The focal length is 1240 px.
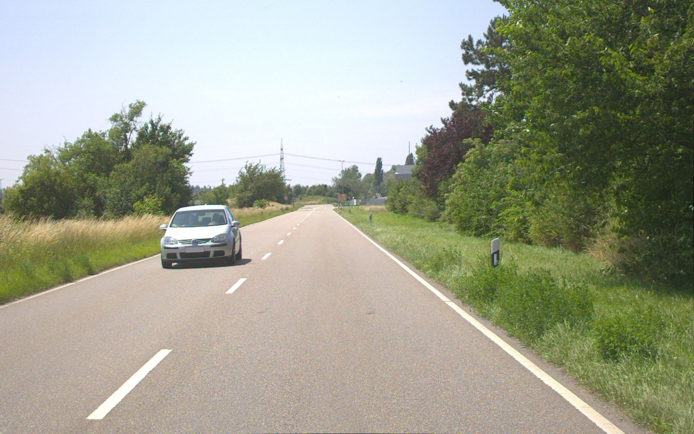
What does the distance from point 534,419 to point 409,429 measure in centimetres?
95

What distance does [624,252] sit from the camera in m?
28.0

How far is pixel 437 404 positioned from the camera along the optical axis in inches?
372

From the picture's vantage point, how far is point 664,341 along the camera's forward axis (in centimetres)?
1189

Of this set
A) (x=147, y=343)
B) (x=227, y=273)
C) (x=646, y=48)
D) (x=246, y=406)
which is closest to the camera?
(x=246, y=406)

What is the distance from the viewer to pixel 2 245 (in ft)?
103

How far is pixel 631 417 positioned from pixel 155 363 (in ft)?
15.7

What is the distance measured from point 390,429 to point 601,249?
27.3m

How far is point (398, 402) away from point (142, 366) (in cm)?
298

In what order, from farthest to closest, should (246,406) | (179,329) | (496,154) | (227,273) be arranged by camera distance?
(496,154)
(227,273)
(179,329)
(246,406)

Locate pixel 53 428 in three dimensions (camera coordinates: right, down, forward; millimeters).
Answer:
(-1954, 1438, 8300)

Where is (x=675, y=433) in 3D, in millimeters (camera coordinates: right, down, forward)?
(2109, 1401, 7899)

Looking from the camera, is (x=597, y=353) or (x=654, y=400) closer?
(x=654, y=400)

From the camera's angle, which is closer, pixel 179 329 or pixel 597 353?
pixel 597 353

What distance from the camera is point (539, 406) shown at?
30.3 ft

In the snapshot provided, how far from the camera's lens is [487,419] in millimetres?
8779

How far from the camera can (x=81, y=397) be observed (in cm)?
969

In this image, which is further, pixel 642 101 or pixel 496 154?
pixel 496 154

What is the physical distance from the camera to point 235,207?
31.6 m

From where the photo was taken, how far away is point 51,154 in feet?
225

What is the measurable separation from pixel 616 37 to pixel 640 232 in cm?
845

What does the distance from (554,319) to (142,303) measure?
813 centimetres

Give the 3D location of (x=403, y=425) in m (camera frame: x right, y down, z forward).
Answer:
(0.41, 1.44, 8.46)
